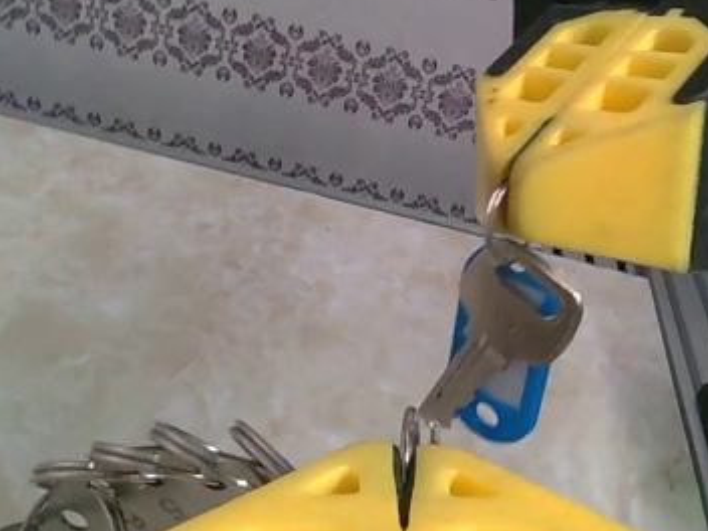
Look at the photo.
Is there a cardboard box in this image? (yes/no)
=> No.
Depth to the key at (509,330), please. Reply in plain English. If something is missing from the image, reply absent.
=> 0.157m, roughly.
